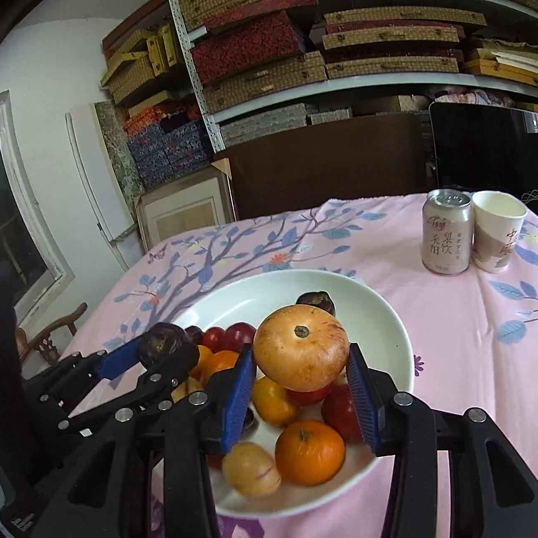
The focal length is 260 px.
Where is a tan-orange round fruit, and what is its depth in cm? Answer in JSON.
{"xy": [301, 344], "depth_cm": 10.9}
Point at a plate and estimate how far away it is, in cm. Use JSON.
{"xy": [370, 323], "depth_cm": 22.7}
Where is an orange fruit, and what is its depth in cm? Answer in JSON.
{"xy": [310, 452], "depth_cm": 12.8}
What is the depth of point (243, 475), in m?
0.120
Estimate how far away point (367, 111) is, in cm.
88.0
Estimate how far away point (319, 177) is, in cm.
97.3
